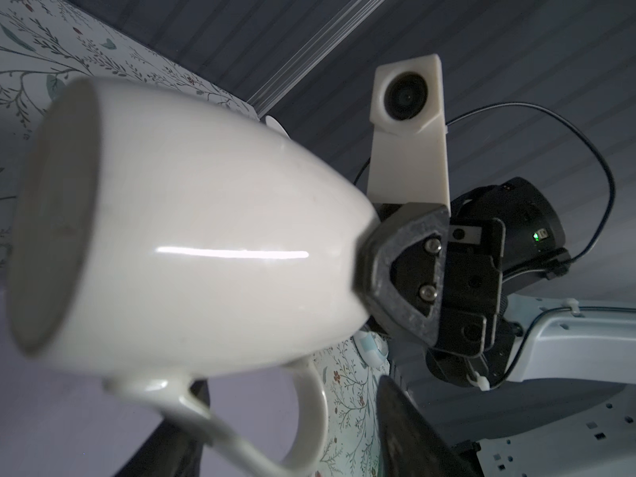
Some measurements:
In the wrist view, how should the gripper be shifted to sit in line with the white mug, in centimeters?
The move is 1.8 centimetres left and 6.8 centimetres up.
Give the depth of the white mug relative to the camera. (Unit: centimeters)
I'd estimate 4.7 centimetres.
